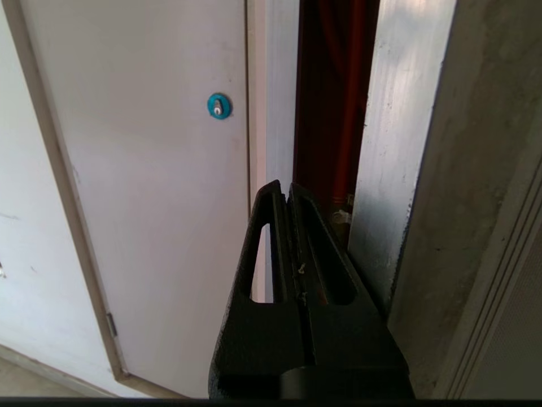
I'm trying to figure out if the surface at (50, 321) or the surface at (173, 323) is closer to the camera. Which?
Options: the surface at (173, 323) | the surface at (50, 321)
Answer:
the surface at (173, 323)
What's the camera depth reading for the surface at (52, 152)?
Options: 18.3 inches | 35.9 inches
Answer:
35.9 inches
Distance of the surface at (57, 360) from the lens?
Options: 56.1 inches | 109.8 inches | 214.8 inches | 420.1 inches
Answer:
56.1 inches
